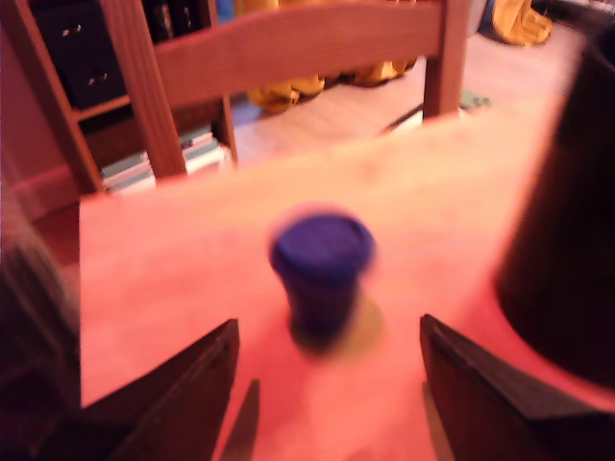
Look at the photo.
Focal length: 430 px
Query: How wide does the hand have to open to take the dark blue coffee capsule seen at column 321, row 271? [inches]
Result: 1.2 in
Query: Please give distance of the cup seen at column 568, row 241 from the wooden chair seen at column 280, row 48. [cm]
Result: Somewhere around 31.9 cm.
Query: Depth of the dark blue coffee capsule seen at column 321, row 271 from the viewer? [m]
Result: Roughly 0.134 m from the viewpoint.
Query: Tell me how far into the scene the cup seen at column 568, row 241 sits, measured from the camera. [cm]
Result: It's about 13.2 cm away.
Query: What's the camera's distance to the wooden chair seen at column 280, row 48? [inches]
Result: Depth: 15.1 in.
